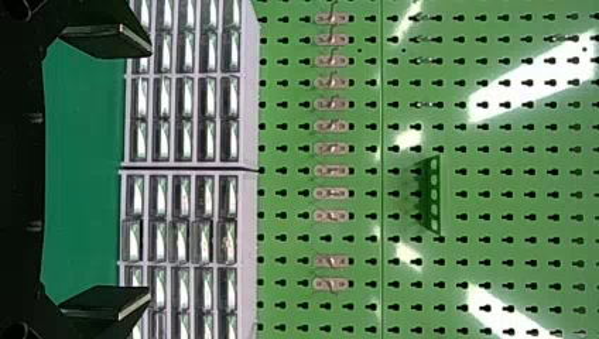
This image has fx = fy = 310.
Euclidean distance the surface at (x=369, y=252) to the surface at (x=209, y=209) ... 35.6 centimetres.
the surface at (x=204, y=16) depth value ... 55.2 centimetres.
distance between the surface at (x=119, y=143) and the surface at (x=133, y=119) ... 5.0 centimetres.
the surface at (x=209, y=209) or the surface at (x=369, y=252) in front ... The surface at (x=209, y=209).
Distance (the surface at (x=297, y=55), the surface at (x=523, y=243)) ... 64.9 centimetres.
